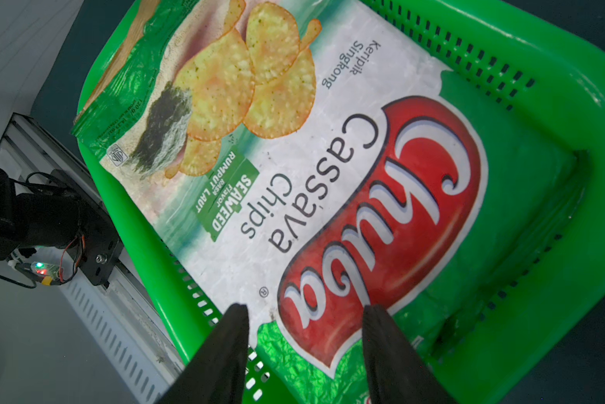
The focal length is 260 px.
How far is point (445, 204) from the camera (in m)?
0.13
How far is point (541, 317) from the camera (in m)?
0.12
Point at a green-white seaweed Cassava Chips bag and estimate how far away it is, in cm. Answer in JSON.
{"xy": [334, 181], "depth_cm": 14.3}
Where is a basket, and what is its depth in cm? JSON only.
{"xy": [541, 72], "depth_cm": 13.8}
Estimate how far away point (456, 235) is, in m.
0.13
